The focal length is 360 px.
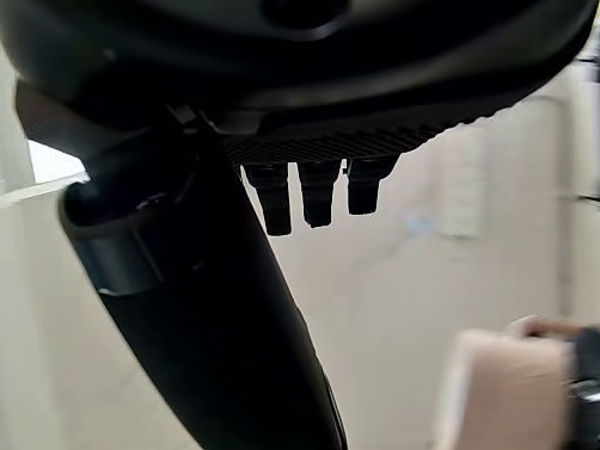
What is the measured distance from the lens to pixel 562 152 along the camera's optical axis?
0.66 metres

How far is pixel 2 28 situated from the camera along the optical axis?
0.05 metres

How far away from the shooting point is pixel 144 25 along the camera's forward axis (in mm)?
45

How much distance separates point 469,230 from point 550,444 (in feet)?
2.07

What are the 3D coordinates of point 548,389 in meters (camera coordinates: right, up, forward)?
(0.126, -0.084, 0.189)

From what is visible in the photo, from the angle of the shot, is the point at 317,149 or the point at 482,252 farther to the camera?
the point at 482,252

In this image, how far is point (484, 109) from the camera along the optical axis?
2.56 inches

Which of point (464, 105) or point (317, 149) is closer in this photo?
point (464, 105)

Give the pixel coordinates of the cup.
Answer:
(500, 412)

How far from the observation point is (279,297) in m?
0.08

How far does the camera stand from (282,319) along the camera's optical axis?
7.9 centimetres

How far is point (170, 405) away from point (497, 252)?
79.9 cm

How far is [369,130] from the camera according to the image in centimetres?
6.8

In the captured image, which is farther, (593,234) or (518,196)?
(518,196)

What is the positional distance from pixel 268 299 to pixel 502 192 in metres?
0.79

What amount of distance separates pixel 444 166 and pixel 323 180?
0.70m

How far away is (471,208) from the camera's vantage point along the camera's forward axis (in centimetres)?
76.4

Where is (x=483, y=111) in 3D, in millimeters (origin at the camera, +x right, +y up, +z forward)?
(31, 19, 65)
